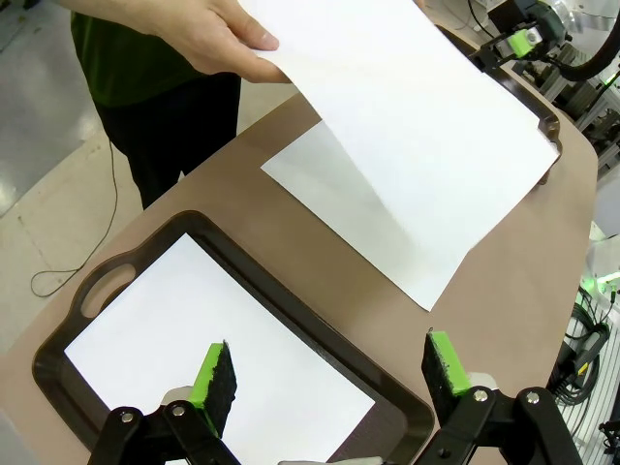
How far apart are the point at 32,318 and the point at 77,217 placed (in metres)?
0.47

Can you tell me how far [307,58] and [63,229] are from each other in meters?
1.43

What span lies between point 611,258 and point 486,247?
473 mm

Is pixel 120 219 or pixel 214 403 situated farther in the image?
pixel 120 219

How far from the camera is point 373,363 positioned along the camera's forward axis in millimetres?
376

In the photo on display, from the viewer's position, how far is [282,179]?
467 mm

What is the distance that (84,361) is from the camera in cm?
31.7

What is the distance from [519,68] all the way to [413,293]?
7.008ft

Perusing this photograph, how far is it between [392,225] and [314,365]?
21.7 centimetres

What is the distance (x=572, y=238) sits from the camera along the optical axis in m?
0.55

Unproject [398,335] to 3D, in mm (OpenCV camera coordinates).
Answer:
(108, 121, 409)

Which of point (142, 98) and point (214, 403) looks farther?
point (142, 98)

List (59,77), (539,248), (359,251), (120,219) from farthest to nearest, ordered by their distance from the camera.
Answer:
(59,77) > (120,219) > (539,248) > (359,251)

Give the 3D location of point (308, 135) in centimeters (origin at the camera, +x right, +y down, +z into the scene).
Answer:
(-0.2, -15.2, 50.8)

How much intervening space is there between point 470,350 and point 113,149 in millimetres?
1594

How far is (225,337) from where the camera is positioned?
366mm

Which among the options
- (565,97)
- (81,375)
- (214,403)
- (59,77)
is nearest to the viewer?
(214,403)

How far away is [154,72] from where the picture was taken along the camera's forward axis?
483 millimetres

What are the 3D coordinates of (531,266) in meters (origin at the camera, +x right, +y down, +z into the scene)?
(0.362, 0.049, 0.494)

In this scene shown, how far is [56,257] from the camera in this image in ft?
3.83

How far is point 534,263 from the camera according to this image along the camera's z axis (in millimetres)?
498

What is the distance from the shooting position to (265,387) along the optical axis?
1.154ft

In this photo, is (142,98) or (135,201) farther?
(135,201)
